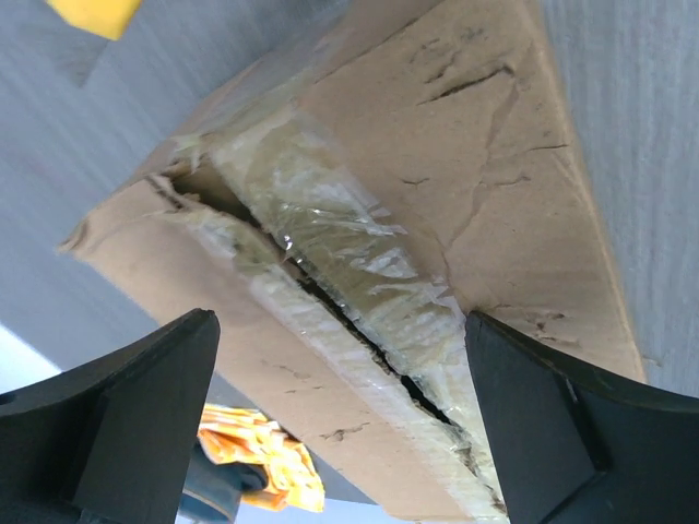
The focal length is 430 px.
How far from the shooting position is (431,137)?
92mm

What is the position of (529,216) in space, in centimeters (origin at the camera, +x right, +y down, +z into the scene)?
(4.2, -1.1, 10.0)

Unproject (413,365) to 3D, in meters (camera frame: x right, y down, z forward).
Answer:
(0.023, 0.037, 0.156)

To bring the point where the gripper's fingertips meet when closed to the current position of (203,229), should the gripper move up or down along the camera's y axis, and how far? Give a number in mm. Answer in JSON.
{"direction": "up", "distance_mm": 28}

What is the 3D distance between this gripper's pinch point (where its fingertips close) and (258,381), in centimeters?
7.0

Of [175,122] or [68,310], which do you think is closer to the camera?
[175,122]

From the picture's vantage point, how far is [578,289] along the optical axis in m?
0.11

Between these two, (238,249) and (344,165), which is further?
(238,249)

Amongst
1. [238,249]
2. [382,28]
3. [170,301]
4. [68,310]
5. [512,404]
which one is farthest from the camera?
[68,310]

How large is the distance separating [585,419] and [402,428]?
4.97 inches

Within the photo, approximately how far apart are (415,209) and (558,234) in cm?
3.4

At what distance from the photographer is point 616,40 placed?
0.525ft

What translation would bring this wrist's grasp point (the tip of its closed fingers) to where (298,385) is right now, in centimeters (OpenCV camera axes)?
(-2.0, 3.6, 4.1)

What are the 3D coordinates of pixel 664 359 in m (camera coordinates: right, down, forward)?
(0.201, 0.061, 0.271)

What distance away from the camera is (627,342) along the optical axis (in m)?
0.12

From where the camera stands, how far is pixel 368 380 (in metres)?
0.17

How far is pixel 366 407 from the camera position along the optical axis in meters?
0.19

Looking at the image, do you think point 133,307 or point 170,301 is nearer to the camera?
point 170,301

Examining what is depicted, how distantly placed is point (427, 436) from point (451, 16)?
0.550 feet

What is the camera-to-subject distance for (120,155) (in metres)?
0.26

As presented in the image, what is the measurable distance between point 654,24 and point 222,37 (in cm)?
17.5

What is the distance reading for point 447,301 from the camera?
0.13 metres

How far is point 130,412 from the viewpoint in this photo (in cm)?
8.8

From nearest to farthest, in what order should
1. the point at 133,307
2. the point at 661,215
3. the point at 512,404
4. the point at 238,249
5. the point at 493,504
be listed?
1. the point at 512,404
2. the point at 238,249
3. the point at 661,215
4. the point at 493,504
5. the point at 133,307

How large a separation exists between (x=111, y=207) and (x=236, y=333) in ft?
0.22

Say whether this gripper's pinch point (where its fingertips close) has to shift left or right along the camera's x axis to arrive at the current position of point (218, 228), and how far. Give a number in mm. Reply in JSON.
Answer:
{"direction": "left", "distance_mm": 35}

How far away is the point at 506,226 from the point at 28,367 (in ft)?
2.08
